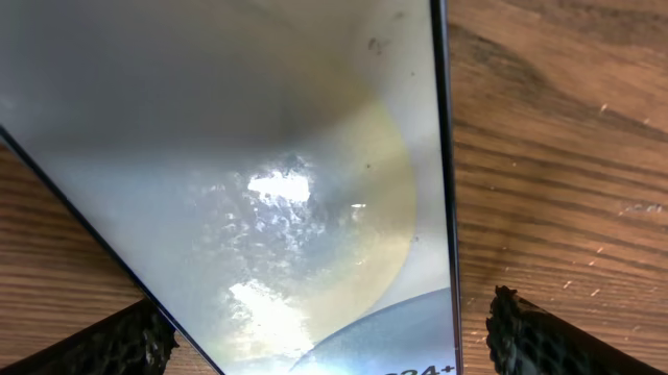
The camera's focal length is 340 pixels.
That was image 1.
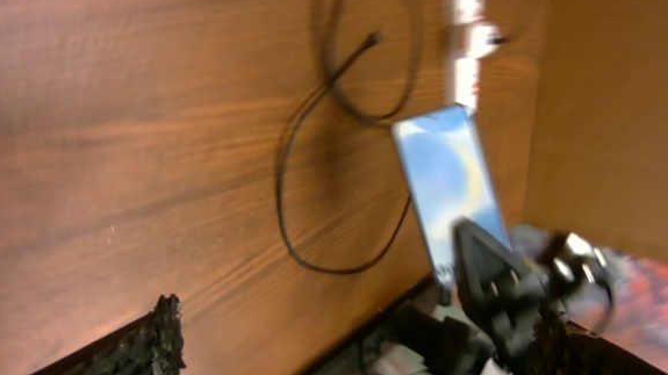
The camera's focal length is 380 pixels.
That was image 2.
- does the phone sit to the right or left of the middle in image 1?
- left
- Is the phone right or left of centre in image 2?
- right
